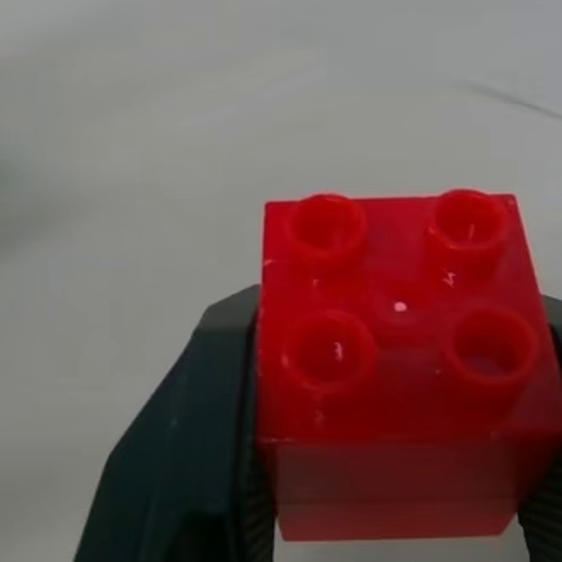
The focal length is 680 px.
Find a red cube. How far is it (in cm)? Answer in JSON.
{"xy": [412, 418], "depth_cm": 6.5}
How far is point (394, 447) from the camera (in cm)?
6.5
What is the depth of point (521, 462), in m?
0.068
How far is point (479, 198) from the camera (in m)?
0.076
